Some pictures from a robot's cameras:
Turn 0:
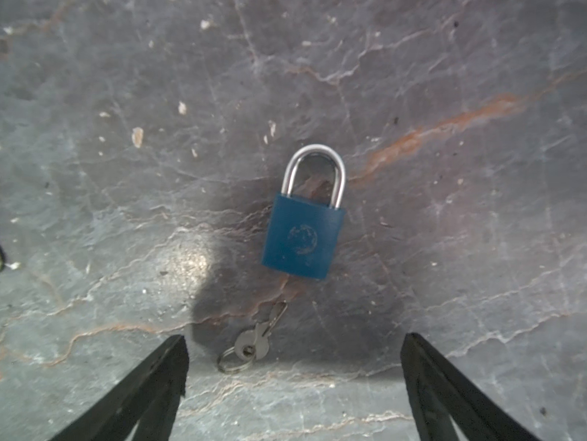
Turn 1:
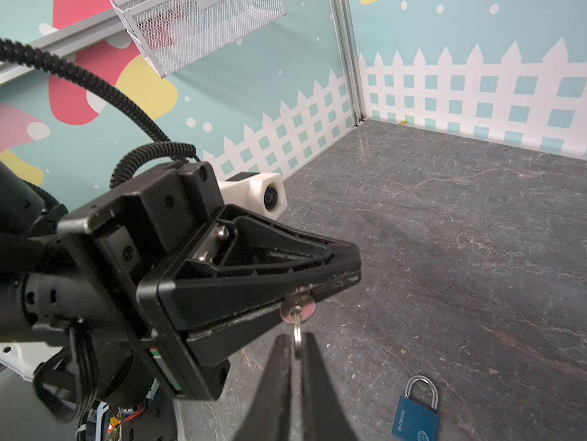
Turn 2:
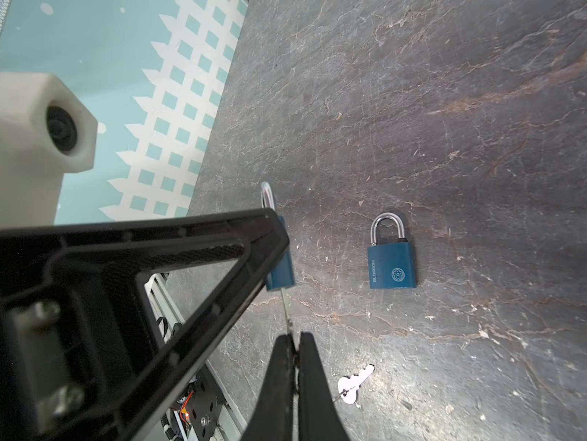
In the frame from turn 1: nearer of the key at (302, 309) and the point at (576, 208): the key at (302, 309)
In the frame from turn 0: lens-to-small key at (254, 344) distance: 10.7 centimetres
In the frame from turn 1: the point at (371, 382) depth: 30.1 centimetres
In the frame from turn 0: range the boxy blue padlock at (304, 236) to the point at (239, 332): 5.2 centimetres
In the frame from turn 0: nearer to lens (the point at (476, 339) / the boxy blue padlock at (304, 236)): the boxy blue padlock at (304, 236)
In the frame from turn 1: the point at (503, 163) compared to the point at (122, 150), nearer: the point at (503, 163)
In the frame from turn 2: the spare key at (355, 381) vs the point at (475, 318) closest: the point at (475, 318)
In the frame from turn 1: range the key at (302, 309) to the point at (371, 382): 26.0 centimetres
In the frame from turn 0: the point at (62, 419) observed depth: 12.0 centimetres
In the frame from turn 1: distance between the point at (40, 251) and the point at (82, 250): 5.8 centimetres
